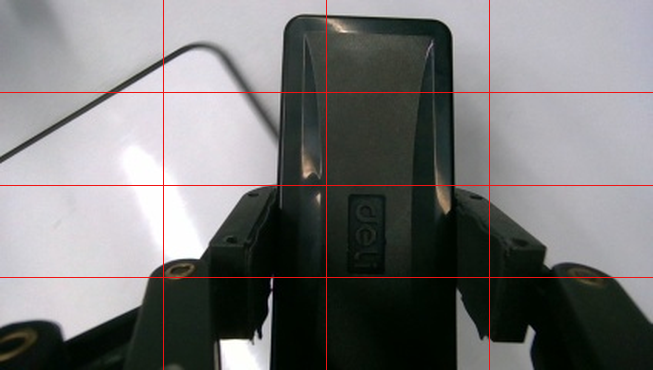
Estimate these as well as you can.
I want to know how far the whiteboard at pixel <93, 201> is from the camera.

171 millimetres

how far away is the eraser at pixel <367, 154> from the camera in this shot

79 millimetres

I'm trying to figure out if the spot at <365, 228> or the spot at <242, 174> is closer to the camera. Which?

The spot at <365, 228>

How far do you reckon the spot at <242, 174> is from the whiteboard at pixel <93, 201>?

79 millimetres

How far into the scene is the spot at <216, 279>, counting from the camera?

61 millimetres

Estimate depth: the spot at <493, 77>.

175 millimetres

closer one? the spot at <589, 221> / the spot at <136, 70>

The spot at <589, 221>

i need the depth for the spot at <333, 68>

83 millimetres

